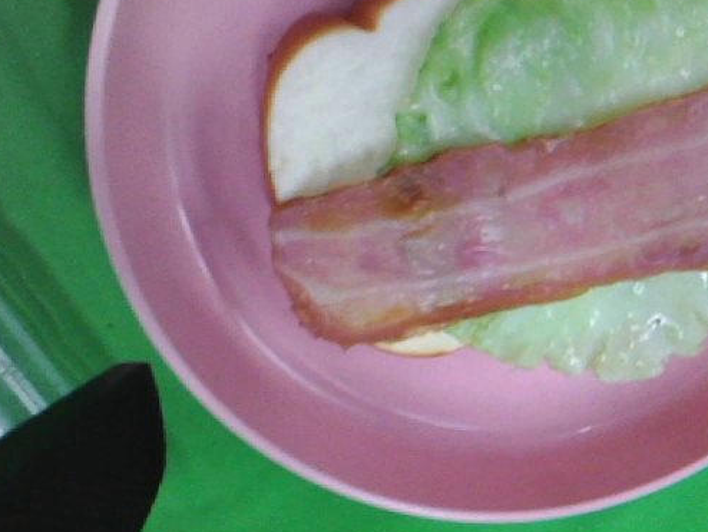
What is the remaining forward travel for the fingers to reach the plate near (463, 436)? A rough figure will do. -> 3 in in the pointing direction.
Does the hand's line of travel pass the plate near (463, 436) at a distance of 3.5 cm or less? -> No.
